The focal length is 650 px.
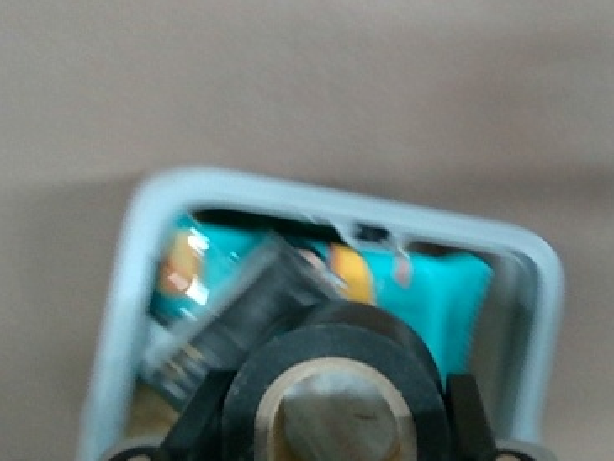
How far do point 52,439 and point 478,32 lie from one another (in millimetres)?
279

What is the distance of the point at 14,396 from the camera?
29.5cm

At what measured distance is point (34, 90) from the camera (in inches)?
11.01

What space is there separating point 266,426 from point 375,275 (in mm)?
75

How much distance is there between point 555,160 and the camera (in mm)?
350

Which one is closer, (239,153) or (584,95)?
(239,153)

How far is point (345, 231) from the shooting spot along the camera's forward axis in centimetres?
20.9

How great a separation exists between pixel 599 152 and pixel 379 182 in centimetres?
13.8

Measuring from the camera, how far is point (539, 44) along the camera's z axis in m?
0.339

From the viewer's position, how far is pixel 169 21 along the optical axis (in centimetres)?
28.9

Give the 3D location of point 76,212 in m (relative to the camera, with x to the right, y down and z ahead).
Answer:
(-0.097, -0.008, 0.291)

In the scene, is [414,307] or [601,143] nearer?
[414,307]

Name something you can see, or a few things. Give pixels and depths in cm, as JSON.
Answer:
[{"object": "dark packet", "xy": [227, 320], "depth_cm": 20.0}, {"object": "black round roll", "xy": [418, 389], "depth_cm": 13.8}]

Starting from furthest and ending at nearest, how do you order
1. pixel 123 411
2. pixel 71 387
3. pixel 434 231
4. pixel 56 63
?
pixel 71 387 > pixel 56 63 > pixel 434 231 > pixel 123 411

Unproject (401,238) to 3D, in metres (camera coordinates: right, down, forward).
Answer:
(0.031, 0.002, 0.210)

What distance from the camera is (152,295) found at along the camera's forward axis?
0.204 m

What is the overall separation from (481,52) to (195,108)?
0.150m

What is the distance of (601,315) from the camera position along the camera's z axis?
37.2 centimetres
